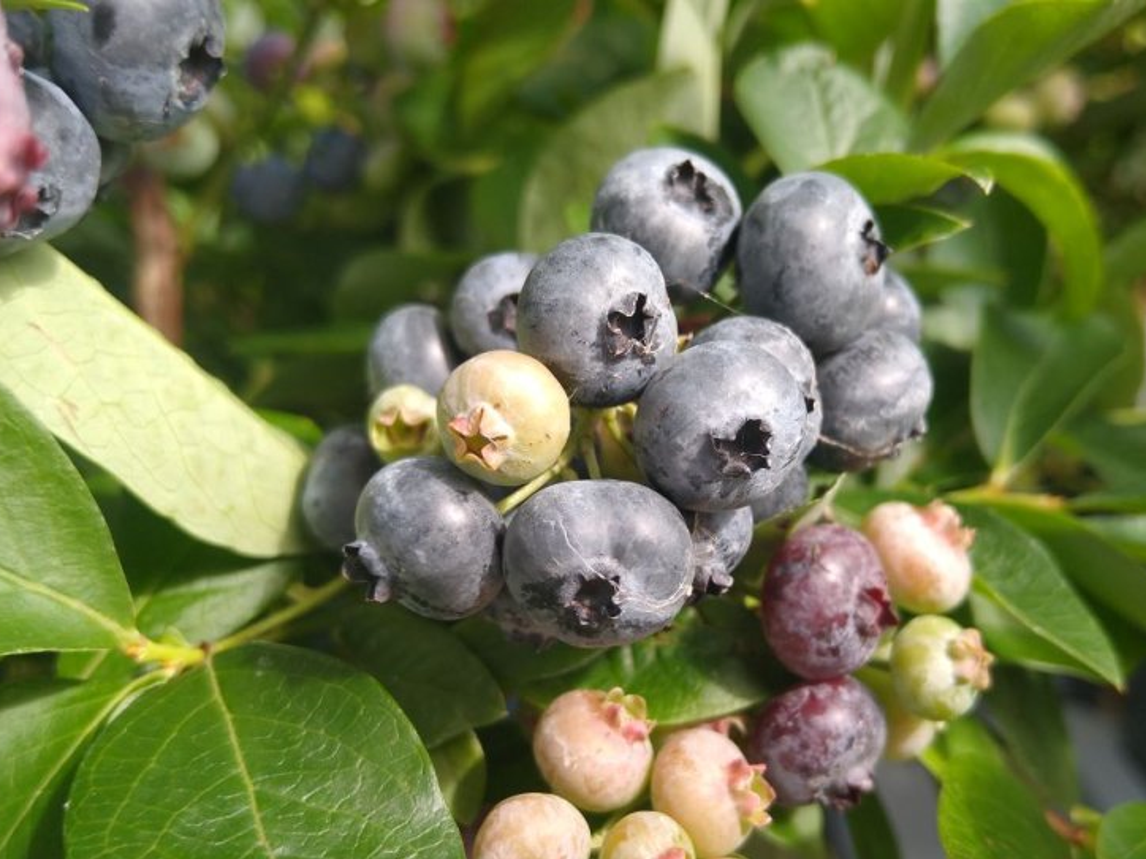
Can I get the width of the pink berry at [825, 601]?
~12mm.

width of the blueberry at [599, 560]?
~15mm.

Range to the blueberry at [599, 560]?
~123mm.

